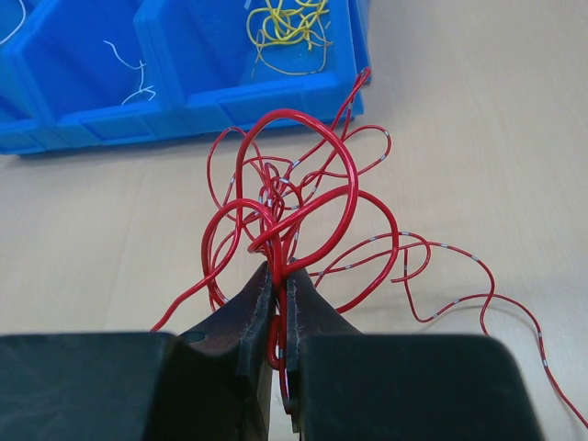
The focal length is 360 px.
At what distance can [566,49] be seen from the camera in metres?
0.275

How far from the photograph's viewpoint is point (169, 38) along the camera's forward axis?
0.275 metres

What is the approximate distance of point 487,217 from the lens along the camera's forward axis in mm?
231

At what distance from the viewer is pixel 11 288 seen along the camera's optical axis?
13.16 inches

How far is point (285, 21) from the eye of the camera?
1.273 ft

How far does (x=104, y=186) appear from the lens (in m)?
0.365

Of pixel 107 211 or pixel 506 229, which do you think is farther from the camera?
pixel 107 211

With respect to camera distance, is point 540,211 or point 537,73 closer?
point 540,211

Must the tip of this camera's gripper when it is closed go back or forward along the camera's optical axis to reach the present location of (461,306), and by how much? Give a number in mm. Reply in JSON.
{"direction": "forward", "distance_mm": 61}

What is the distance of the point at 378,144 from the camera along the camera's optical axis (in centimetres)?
28.6

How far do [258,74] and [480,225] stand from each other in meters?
0.259

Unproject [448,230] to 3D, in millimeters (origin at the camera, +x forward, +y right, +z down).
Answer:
(235, 99, 4)

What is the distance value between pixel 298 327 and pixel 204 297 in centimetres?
20.0

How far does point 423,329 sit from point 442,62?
0.228 m

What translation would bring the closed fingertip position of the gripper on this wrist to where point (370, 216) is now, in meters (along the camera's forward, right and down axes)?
(0.108, 0.058, -0.024)

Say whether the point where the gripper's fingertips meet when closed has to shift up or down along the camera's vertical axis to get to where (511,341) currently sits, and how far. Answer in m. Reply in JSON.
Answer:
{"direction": "down", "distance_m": 0.045}

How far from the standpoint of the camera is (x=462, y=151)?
25.9 centimetres

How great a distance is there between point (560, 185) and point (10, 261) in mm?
470

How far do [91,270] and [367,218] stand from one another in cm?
24.0

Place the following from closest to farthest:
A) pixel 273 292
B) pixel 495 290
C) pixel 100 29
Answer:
pixel 273 292 < pixel 495 290 < pixel 100 29

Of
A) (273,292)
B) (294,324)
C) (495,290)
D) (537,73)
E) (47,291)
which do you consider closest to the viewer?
(294,324)

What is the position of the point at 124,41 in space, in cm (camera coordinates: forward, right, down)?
(42.6, -20.3, -21.5)

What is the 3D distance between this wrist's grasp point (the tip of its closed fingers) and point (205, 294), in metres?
0.138

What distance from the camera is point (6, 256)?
0.359 metres

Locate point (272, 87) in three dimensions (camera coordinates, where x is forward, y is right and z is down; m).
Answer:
(0.272, -0.018, -0.102)

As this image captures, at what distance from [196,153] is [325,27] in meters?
0.186

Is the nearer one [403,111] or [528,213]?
[528,213]
